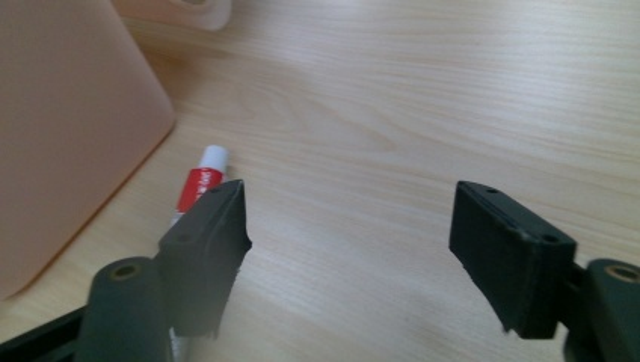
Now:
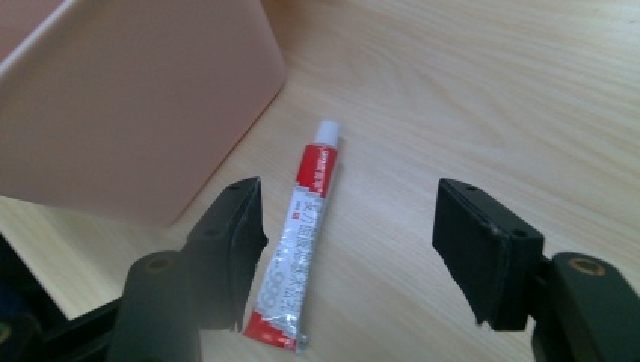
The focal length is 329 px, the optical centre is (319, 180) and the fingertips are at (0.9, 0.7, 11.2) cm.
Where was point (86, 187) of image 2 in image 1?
out of view
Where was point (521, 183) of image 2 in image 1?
[418, 178]
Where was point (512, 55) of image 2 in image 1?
[389, 76]
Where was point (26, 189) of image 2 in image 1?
out of view
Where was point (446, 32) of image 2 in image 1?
[328, 67]
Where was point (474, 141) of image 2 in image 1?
[366, 148]
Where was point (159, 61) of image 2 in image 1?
out of view
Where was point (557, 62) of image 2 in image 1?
[431, 77]
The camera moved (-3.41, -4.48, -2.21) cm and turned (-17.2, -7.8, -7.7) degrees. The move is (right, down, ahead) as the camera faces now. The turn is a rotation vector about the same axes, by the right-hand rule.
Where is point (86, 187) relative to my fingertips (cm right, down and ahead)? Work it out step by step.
Match in image 1: out of view, so can't triangulate
Depth ≈ 14.7 cm
Right of the camera = (x − centre x) × depth / focal length = (86 − 319) × 14.7 / 329 = -10.4 cm
Down from the camera = (y − centre y) × depth / focal length = (187 − 180) × 14.7 / 329 = 0.3 cm
From the fingertips = (right, down, depth) − fingertips = (-10.4, 0.3, 14.7) − (0.9, 0.7, 11.2) = (-11.3, -0.4, 3.5) cm
Would closing now pinch that exact spot? no
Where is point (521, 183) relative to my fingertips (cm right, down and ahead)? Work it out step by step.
Match in image 1: (418, 178)
Lens distortion: small
Corrected for the turn = (418, 178) rotated by (17.2, 7.8, 7.7) degrees = (481, 91)
Disparity in y = 91 − 183 = -92 px
Pixels from centre = 91 − 180 = -89 px
Depth = (focal length × move down − pixels from centre × move ahead) / disparity = (329 × (-4.48) − (-89) × (-2.21)) / (-92) = (-1473.92 − 196.69) / (-92) = -1670.61 / (-92) = 18.2 cm
Right of the camera = (x − centre x) × depth / focal length = (521 − 319) × 18.2 / 329 = 11.2 cm
Down from the camera = (y − centre y) × depth / focal length = (183 − 180) × 18.2 / 329 = 0.2 cm
From the fingertips = (right, down, depth) − fingertips = (11.2, 0.2, 18.2) − (0.9, 0.7, 11.2) = (10.3, -0.5, 7.0) cm
Would closing now pinch that exact spot? no
